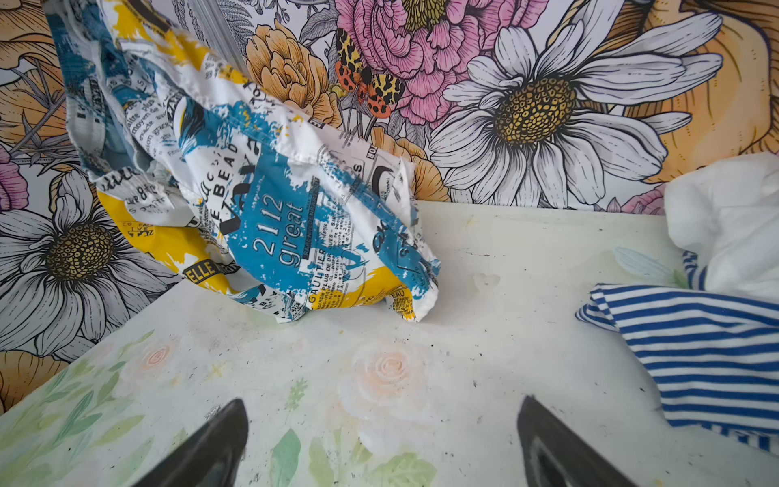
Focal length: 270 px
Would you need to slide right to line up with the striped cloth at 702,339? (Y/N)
Y
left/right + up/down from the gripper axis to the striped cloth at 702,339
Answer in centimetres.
right by 21.4 centimetres, then down by 3.9 centimetres
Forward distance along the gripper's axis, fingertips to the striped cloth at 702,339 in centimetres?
7.5 centimetres
